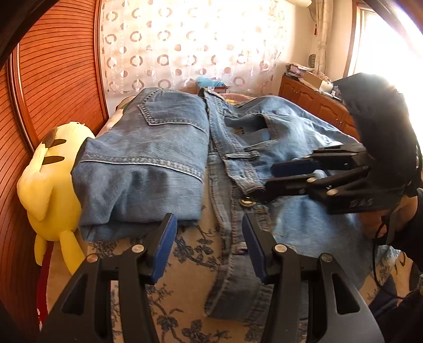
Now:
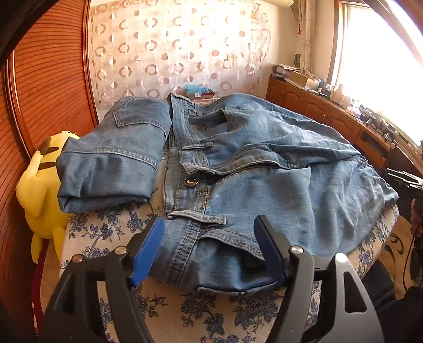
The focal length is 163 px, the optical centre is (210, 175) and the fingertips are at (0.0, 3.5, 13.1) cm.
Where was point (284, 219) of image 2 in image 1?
[337, 243]
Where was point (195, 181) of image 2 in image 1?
[251, 201]
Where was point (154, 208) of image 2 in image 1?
[204, 231]
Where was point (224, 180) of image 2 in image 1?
[280, 200]
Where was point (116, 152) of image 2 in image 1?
[158, 164]
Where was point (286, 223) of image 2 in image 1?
[339, 247]
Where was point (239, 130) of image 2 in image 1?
[283, 140]
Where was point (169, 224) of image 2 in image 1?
[244, 261]
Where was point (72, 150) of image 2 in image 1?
[95, 159]
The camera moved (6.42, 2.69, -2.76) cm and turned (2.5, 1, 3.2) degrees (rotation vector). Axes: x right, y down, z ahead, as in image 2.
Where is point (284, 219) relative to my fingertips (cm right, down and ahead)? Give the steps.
In image 1: (337, 243)
Lens distortion: too large to triangulate
Depth by eye ≈ 14.4 cm
Right of the camera ≈ 7.3 cm
Down from the camera ≈ 4.3 cm
From the fingertips = (right, down, depth) - fingertips = (7.3, 4.3, 14.4) - (0.0, 3.5, 13.1) = (7.3, 0.8, 1.3) cm
Between the fingers? no
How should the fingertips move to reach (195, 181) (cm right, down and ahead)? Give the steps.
In image 1: (251, 201)
Lens distortion: small
Without the rotation = (251, 201) rotated by (-2.5, -1, -3.2) degrees = (250, 206)
Parallax in x = 250 - 195 = 55 px
Pixels from centre = 250 - 210 = 40 px
Depth = (focal length · move right - pixels from centre · move ahead) / parallax = (163 · 6.42 - 40 · (-2.76)) / 55 = (1046.46 - (-110.4)) / 55 = 1156.86 / 55 = 21.0 cm
Right of the camera = (x - centre x) · depth / focal length = (195 - 210) · 21.0 / 163 = -1.9 cm
Down from the camera = (y - centre y) · depth / focal length = (181 - 175) · 21.0 / 163 = 0.8 cm
From the fingertips = (right, down, depth) - fingertips = (-1.9, 0.8, 21.0) - (0.0, 3.5, 13.1) = (-1.9, -2.7, 7.9) cm
Between the fingers? no
